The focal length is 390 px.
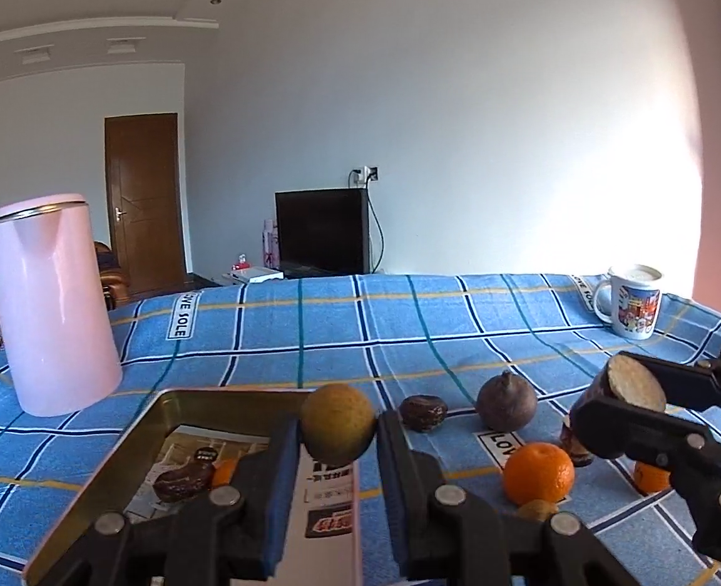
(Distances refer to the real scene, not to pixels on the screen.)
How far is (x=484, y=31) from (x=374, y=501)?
1645 mm

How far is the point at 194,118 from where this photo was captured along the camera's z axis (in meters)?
3.60

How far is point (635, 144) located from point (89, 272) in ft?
4.64

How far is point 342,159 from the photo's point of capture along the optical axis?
200.8cm

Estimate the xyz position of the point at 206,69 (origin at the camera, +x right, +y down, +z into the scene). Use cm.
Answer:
(-151.6, -233.8, 321.4)

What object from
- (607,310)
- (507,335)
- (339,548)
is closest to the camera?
(339,548)

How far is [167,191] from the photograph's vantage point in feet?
12.90

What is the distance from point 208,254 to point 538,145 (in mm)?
3414

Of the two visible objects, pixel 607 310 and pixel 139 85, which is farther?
pixel 139 85

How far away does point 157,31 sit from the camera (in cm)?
270.2

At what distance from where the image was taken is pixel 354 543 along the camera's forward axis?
0.574 feet

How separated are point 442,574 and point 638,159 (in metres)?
1.36

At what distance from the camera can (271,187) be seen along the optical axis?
259.6 centimetres

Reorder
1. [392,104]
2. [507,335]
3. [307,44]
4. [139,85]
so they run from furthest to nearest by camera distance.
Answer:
1. [139,85]
2. [307,44]
3. [392,104]
4. [507,335]

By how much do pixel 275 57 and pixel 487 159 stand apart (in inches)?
71.80

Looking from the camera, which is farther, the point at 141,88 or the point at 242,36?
the point at 141,88

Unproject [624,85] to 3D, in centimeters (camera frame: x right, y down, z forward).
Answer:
(88.3, -70.8, 90.6)

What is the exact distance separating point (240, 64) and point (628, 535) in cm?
348.5

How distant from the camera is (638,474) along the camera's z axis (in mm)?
193

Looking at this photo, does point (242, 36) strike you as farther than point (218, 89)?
No

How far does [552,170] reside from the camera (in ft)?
3.94

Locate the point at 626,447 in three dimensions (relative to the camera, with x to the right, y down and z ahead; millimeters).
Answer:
(94, 51, 102)

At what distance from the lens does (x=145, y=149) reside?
3.63 m
